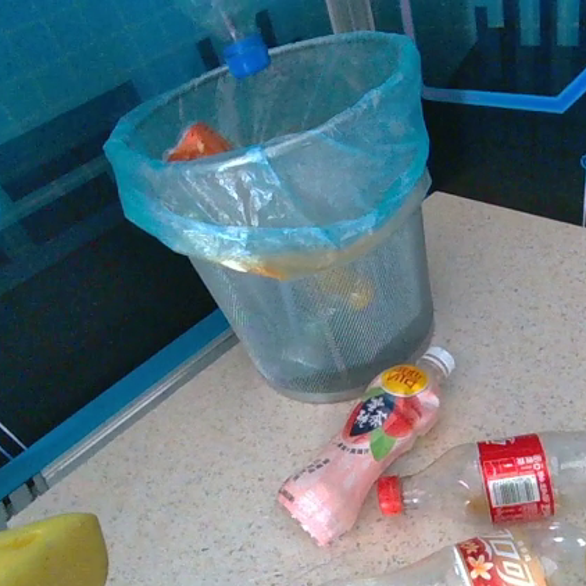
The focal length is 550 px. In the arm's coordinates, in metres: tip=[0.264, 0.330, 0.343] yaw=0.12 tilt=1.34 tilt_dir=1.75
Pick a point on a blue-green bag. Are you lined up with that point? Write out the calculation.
Blue-green bag: at (281, 154)
Where the gripper would land if lowered vertically: below the image
Offset right in the image ≈ -0.050 m
Offset up in the image ≈ 0.310 m
Image right, in the arm's axes = (cos(yaw), sin(yaw)) = (cos(0.12), sin(0.12)) = (0.993, 0.120)
Image up, in the arm's axes = (-sin(yaw), cos(yaw)) = (-0.120, 0.993)
Move = offset right * image right + offset up * image up = -0.050 * (0.993, 0.120) + 0.310 * (-0.120, 0.993) = (-0.087, 0.302) m
Target = tip + move = (0.264, 0.330) + (-0.087, 0.302) = (0.177, 0.632) m
Distance to move = sqrt((-0.087)^2 + 0.302^2) = 0.314 m
Lined up (within 0.02 m)? 0.314 >= 0.02, so no
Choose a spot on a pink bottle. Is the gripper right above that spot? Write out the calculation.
Pink bottle: at (370, 438)
Where the gripper would land if lowered vertically: below the image
Offset right in the image ≈ -0.041 m
Offset up in the image ≈ 0.242 m
Image right, in the arm's axes = (cos(yaw), sin(yaw)) = (cos(0.12), sin(0.12)) = (0.993, 0.120)
Image up, in the arm's axes = (-sin(yaw), cos(yaw)) = (-0.120, 0.993)
Move = offset right * image right + offset up * image up = -0.041 * (0.993, 0.120) + 0.242 * (-0.120, 0.993) = (-0.070, 0.235) m
Target = tip + move = (0.264, 0.330) + (-0.070, 0.235) = (0.194, 0.565) m
Distance to move = sqrt((-0.070)^2 + 0.235^2) = 0.245 m
Lined up (within 0.02 m)? 0.245 >= 0.02, so no
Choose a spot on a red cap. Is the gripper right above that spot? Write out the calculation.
Red cap: at (390, 495)
Where the gripper would land if lowered vertically: below the image
Offset right in the image ≈ -0.031 m
Offset up in the image ≈ 0.197 m
Image right, in the arm's axes = (cos(yaw), sin(yaw)) = (cos(0.12), sin(0.12)) = (0.993, 0.120)
Image up, in the arm's axes = (-sin(yaw), cos(yaw)) = (-0.120, 0.993)
Move = offset right * image right + offset up * image up = -0.031 * (0.993, 0.120) + 0.197 * (-0.120, 0.993) = (-0.054, 0.192) m
Target = tip + move = (0.264, 0.330) + (-0.054, 0.192) = (0.210, 0.522) m
Distance to move = sqrt((-0.054)^2 + 0.192^2) = 0.199 m
Lined up (within 0.02 m)? 0.199 >= 0.02, so no
